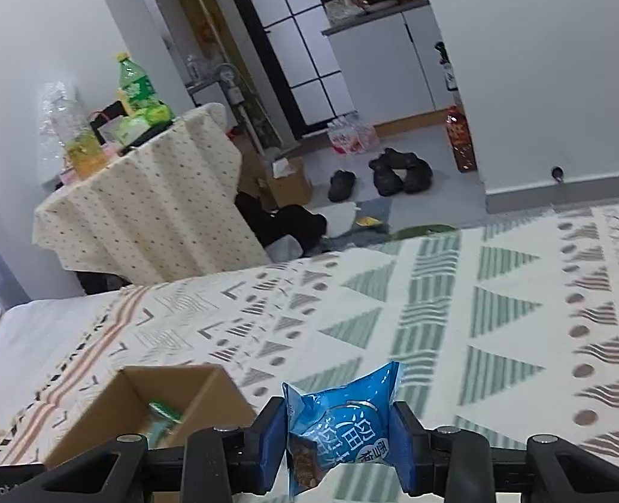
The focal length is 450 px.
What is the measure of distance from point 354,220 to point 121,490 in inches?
70.14

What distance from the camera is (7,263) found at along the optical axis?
1.661m

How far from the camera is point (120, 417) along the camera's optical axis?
40.8 cm

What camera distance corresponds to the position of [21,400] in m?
0.679

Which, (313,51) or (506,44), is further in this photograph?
(313,51)

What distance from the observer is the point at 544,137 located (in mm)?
1286

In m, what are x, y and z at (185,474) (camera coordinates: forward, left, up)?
(0.071, 0.023, -0.040)

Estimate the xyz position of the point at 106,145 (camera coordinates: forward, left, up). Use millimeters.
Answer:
(1014, 506, 272)

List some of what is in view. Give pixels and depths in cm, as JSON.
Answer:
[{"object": "box", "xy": [135, 421], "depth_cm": 42.2}, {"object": "dotted cream cloth", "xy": [142, 205], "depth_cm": 94.3}]

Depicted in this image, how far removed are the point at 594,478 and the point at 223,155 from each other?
1.085 metres

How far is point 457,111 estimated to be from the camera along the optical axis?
172.7cm

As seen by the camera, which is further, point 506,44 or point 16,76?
point 16,76

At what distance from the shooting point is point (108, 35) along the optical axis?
1564 millimetres

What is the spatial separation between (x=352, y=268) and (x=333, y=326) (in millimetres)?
111

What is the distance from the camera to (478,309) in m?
0.422

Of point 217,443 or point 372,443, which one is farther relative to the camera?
point 372,443

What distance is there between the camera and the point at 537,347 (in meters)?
0.343

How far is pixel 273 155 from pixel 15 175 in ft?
6.493
